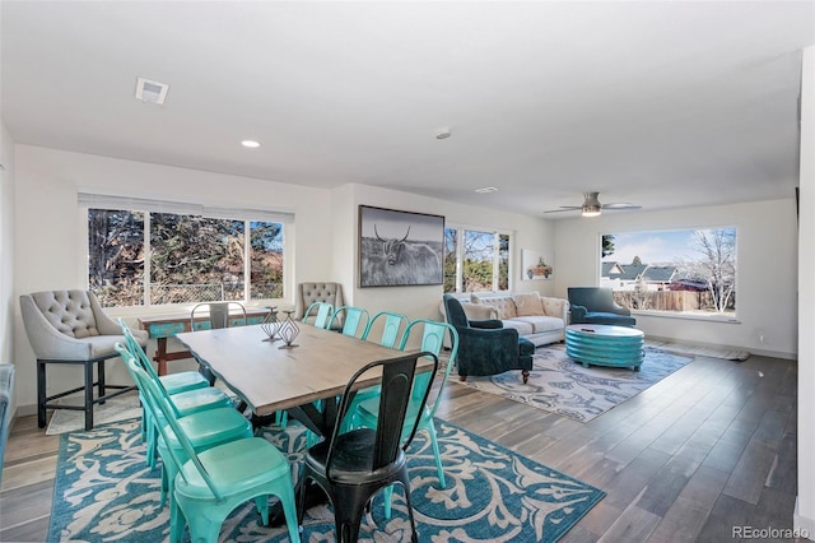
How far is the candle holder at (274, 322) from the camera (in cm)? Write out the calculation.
Opposite edges: (272, 308), (275, 340)
Actual size ~ 26.0 cm
Apparent size = sqrt((275 - 272)**2 + (340 - 308)**2) = 32 px
Focal length ~ 370 px
Depth = focal length * actual size / apparent size = 370 * 26.0 / 32 = 300.6 cm
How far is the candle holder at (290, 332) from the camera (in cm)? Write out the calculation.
Opposite edges: (291, 310), (281, 348)
Actual size ~ 29.4 cm
Apparent size = sqrt((291 - 281)**2 + (348 - 310)**2) = 39 px
Depth = focal length * actual size / apparent size = 370 * 29.4 / 39 = 278.9 cm
